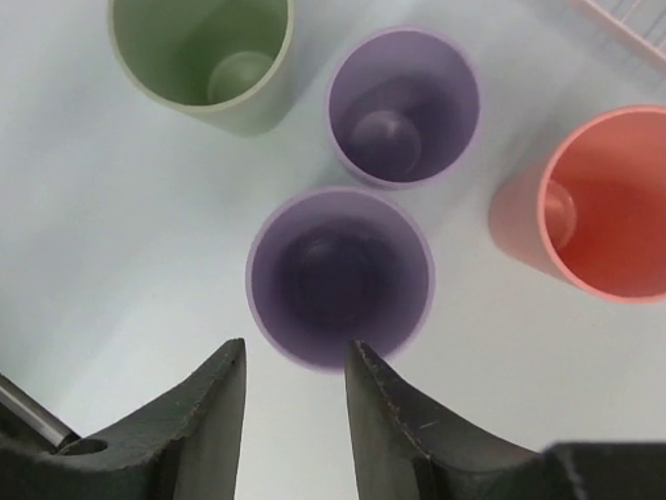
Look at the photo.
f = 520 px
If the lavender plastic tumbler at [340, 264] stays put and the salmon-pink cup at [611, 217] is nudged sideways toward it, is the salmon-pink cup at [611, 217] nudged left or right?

left

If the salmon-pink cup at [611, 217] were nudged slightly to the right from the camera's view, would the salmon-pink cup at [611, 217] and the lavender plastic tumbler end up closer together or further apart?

further apart

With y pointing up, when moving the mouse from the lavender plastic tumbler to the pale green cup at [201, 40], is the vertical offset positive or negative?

positive

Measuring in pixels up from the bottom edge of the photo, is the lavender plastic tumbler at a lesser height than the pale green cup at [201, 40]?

yes

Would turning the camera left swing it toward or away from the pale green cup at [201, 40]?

toward

